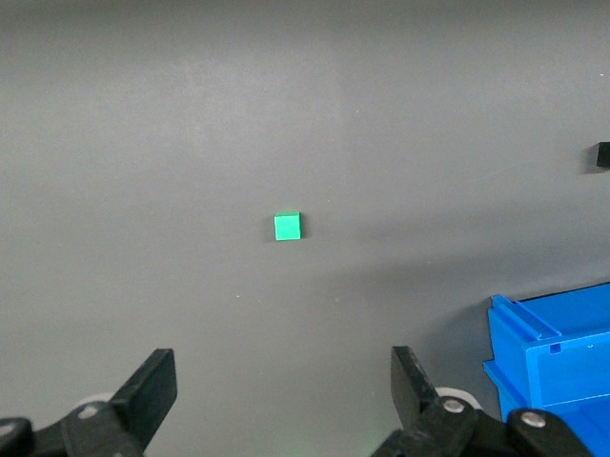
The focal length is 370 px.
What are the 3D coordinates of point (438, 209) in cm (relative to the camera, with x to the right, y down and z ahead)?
(19.7, -3.4, 55.4)

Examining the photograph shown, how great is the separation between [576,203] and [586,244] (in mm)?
69

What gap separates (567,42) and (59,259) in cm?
81.0

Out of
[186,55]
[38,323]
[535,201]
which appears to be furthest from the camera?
[38,323]

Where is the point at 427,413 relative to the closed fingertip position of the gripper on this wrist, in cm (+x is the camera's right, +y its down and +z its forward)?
(4.4, -1.1, -6.1)

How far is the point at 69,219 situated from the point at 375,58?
51.5 centimetres

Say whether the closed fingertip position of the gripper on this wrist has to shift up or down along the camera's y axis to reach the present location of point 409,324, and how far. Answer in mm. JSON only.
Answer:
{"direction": "down", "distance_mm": 86}

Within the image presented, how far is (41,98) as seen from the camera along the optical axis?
524 millimetres

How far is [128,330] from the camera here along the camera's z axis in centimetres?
61.0

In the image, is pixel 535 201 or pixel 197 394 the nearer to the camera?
pixel 535 201

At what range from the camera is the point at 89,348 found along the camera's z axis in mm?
619

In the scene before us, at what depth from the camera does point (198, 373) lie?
627 millimetres

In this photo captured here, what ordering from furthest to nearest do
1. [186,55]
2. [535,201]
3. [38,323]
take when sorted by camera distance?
[38,323]
[535,201]
[186,55]

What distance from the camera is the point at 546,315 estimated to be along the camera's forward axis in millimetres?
516

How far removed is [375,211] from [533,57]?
301mm

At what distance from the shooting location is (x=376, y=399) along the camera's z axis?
631mm

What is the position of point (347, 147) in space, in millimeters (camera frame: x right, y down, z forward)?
(57, -124, 535)

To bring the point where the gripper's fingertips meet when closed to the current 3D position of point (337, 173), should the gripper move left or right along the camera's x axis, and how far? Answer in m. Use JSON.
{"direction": "right", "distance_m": 0.054}

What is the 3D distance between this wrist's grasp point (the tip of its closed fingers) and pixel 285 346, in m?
0.465

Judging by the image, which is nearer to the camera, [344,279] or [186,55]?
[186,55]

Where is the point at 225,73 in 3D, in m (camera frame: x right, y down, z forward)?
(-0.115, -0.222, 0.513)

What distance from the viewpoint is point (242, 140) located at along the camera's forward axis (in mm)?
535

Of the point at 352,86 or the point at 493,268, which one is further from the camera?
the point at 493,268

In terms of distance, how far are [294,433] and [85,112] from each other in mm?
619

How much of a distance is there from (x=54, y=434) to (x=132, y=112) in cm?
51.5

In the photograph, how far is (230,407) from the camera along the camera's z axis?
641 millimetres

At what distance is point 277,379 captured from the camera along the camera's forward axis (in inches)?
24.66
